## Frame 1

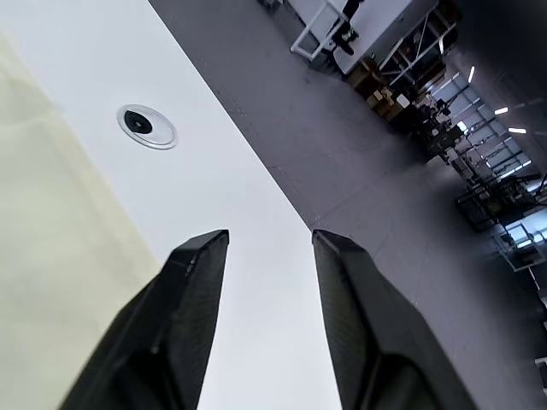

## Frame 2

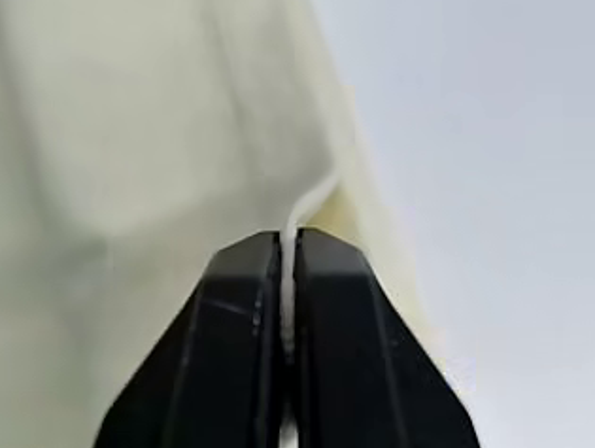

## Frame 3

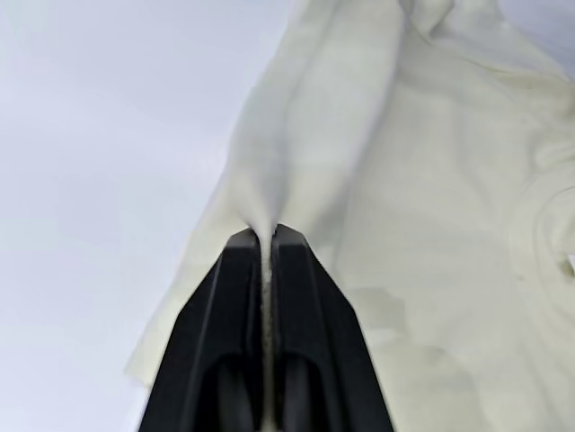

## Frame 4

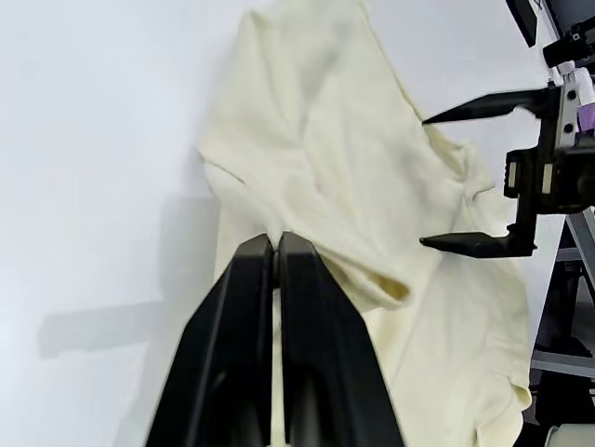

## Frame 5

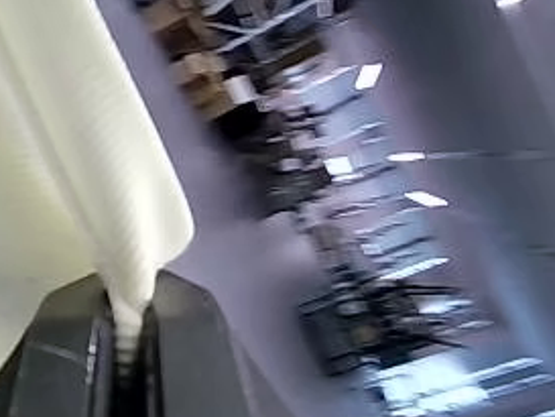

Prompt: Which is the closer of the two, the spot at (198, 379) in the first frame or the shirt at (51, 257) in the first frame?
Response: spot at (198, 379) in the first frame

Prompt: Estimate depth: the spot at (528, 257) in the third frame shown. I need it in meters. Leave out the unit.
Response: 0.189

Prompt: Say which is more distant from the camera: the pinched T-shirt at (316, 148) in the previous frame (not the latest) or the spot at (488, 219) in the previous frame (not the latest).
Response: spot at (488, 219) in the previous frame (not the latest)

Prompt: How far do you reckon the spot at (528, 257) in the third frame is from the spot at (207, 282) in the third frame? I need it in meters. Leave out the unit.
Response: 0.225

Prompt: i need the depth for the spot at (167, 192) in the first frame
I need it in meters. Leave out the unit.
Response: 0.249

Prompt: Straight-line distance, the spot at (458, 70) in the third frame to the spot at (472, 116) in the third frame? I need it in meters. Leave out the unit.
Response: 0.045

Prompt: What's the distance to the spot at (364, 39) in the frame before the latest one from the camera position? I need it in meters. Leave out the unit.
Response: 0.235

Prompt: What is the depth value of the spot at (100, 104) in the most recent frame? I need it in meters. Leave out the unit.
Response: 0.079

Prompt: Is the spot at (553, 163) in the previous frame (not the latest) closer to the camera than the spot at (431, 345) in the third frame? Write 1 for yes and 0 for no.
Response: 0

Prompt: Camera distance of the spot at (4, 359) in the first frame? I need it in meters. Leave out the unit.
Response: 0.131

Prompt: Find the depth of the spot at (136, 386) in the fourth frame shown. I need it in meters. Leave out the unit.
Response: 0.120

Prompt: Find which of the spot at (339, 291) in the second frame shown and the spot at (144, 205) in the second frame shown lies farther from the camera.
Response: spot at (144, 205) in the second frame shown

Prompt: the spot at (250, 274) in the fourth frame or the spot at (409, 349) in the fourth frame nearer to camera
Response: spot at (250, 274) in the fourth frame

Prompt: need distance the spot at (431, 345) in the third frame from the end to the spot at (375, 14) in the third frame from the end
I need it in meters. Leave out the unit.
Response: 0.239

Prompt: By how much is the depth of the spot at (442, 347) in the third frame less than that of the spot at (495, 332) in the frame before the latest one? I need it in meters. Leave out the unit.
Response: 0.125

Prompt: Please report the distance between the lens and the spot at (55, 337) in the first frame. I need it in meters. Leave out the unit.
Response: 0.149

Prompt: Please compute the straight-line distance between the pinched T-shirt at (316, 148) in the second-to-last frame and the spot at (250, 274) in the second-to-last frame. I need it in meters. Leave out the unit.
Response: 0.139

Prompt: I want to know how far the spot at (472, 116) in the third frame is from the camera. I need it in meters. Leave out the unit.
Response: 0.208

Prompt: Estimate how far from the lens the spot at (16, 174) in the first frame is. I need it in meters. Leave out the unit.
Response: 0.178

